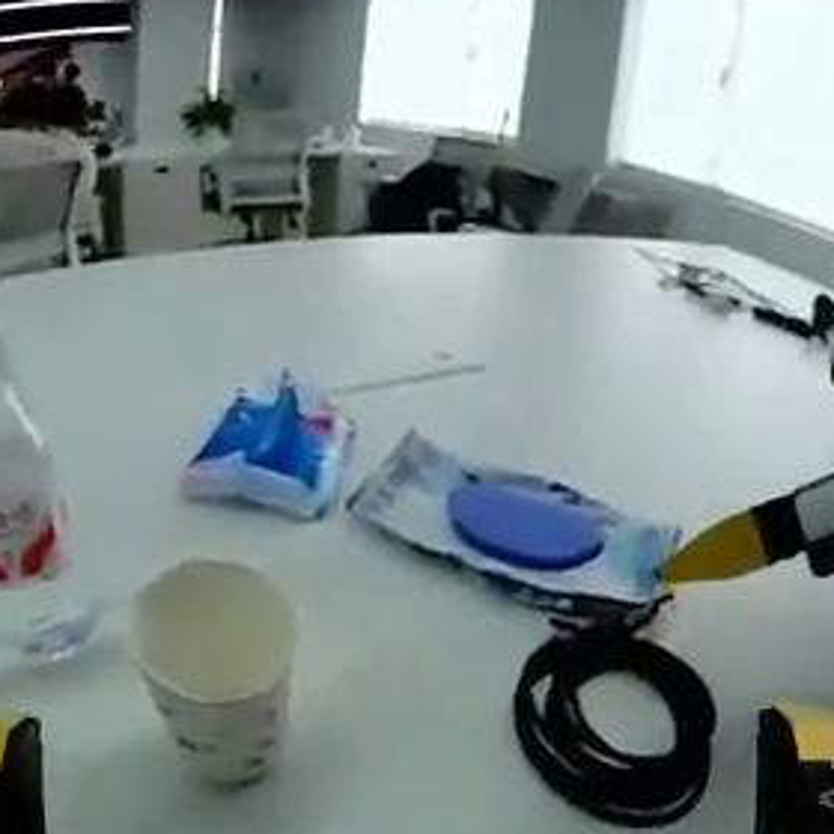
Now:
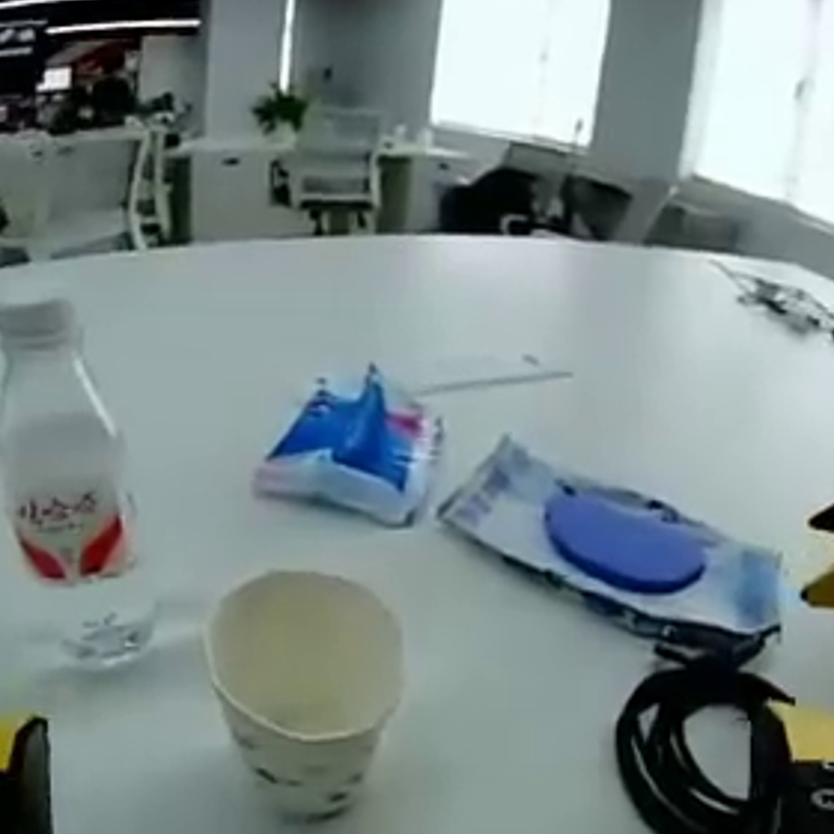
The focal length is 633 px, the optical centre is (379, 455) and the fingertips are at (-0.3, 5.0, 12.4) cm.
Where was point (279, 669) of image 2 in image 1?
[190, 646]
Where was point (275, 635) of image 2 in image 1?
[186, 616]
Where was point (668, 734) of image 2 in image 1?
[563, 699]
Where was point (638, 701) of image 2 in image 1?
[533, 669]
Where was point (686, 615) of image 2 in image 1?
[582, 588]
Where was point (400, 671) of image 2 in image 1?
[294, 641]
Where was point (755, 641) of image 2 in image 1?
[648, 610]
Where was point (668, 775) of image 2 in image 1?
[564, 737]
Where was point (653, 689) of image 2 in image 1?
[547, 658]
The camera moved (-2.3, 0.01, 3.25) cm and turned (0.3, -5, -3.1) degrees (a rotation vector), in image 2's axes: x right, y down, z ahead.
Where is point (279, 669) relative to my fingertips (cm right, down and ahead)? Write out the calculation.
Same point in image 1: (190, 646)
Lens distortion: too large to triangulate
Estimated depth ≈ 21.9 cm
Right of the camera ≈ -3.6 cm
Down from the camera ≈ 7.8 cm
From the fingertips = (right, down, depth) - fingertips = (-3.6, 7.8, 21.9) - (-0.3, 5.0, 12.4) = (-3.3, 2.8, 9.5) cm
If I closed now, would that point be between the fingertips? no
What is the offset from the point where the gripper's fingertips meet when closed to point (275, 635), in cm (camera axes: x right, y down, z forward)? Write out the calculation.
Same point in image 1: (186, 616)
Lens distortion: too large to triangulate
Estimated depth ≈ 22.1 cm
Right of the camera ≈ -3.8 cm
Down from the camera ≈ 6.5 cm
From the fingertips = (right, down, depth) - fingertips = (-3.8, 6.5, 22.1) - (-0.3, 5.0, 12.4) = (-3.5, 1.5, 9.7) cm
If I closed now, would that point be between the fingertips? no
